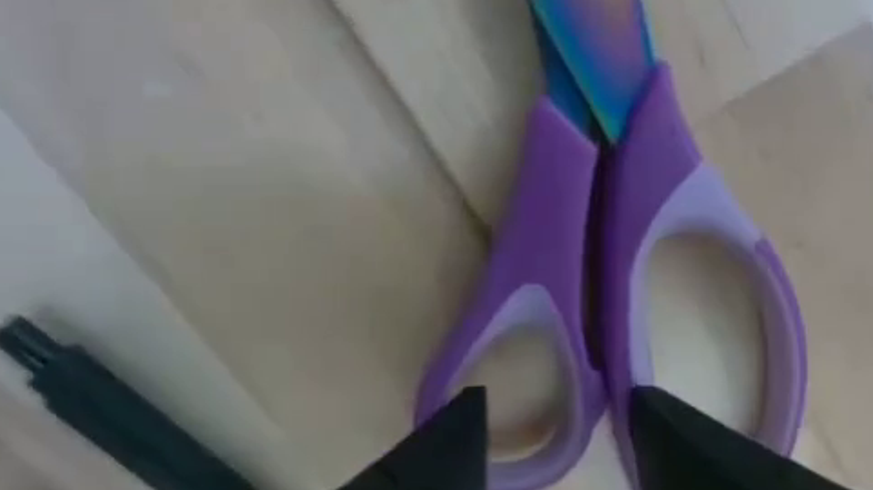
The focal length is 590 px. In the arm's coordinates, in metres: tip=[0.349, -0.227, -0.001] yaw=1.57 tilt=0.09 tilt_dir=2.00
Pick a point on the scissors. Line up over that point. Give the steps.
Scissors: pixel (603, 300)
Spot straight below the gripper: (577, 420)
Offset right in the image ≈ 0.003 m
Offset up in the image ≈ 0.023 m
Image right, in the arm's axes = (cos(yaw), sin(yaw)) = (cos(1.57), sin(1.57)) = (0.001, 1.000)
Image up, in the arm's axes = (-sin(yaw), cos(yaw)) = (-1.000, 0.001)
Move = offset right × image right + offset up × image up = 0.003 × (0.001, 1.000) + 0.023 × (-1.000, 0.001) = (-0.023, 0.003) m
New position = tip + move = (0.349, -0.227) + (-0.023, 0.003) = (0.326, -0.224) m
Length of the move = √((-0.023)² + 0.003²) = 0.023 m
Lined up already (within 0.02 m)? 0.023 ≥ 0.02, so no
